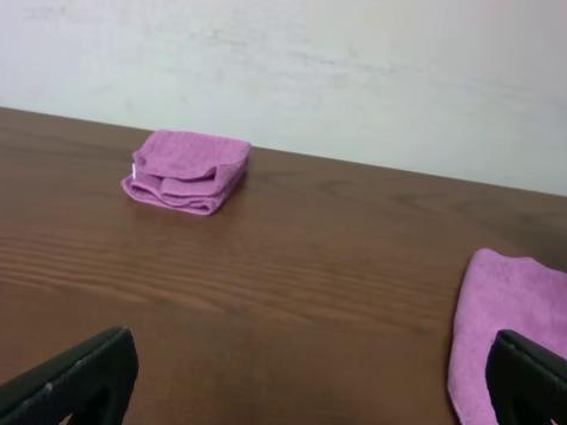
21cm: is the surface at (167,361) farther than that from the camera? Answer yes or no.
Yes
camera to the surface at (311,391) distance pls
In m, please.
0.272m
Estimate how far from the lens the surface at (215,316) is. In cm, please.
31.9cm
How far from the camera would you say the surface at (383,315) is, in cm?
34.3cm
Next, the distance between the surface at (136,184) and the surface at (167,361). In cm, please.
22.8cm
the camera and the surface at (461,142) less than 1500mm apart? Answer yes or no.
Yes
